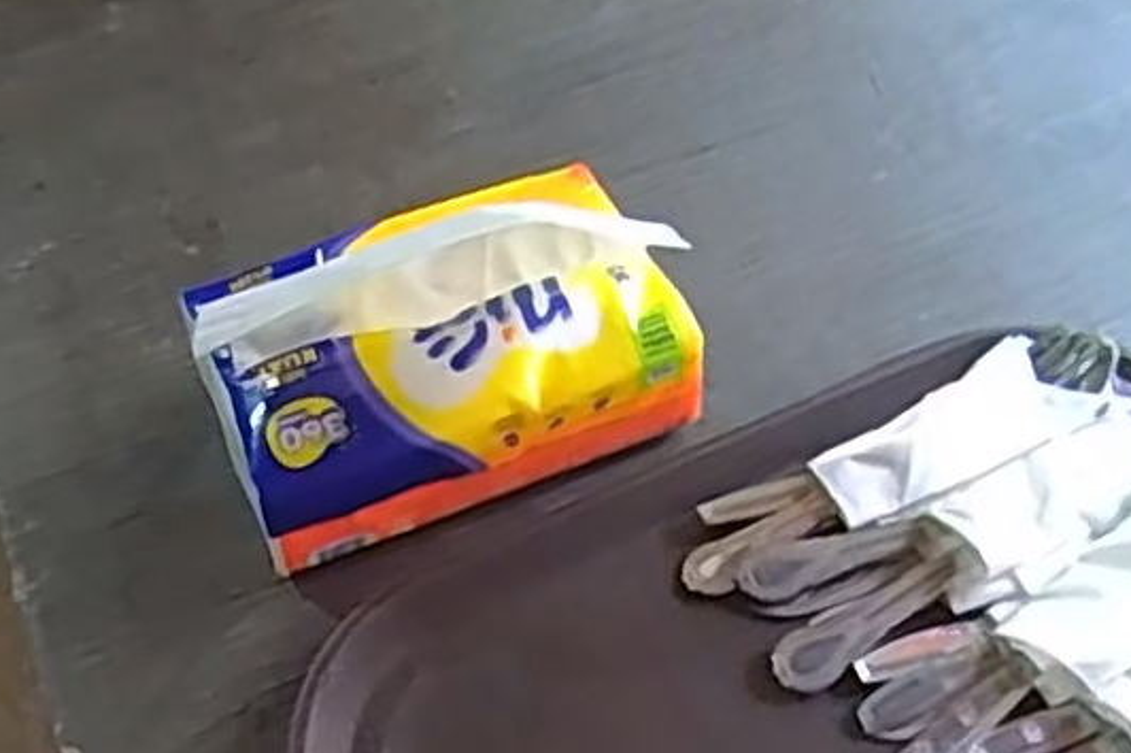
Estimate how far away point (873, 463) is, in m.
0.477
